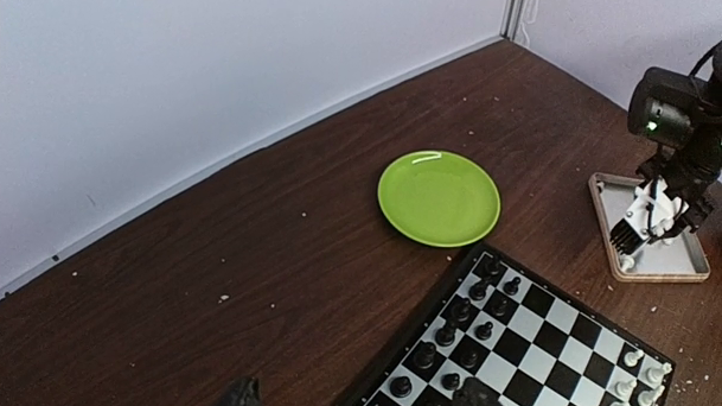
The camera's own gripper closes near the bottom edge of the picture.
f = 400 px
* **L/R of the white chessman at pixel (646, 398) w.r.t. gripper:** Right.
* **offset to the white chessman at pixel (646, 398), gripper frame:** Right 0.293 meters, down 0.223 meters and forward 0.119 meters.
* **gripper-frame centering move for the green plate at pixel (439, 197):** Right 0.101 meters and down 0.122 meters.
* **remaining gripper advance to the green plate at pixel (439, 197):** 0.380 meters.
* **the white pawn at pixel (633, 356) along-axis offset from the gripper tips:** 0.159 meters.
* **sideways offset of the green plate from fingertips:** Right 0.101 meters.
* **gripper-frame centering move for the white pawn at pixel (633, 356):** Right 0.285 meters and down 0.199 meters.
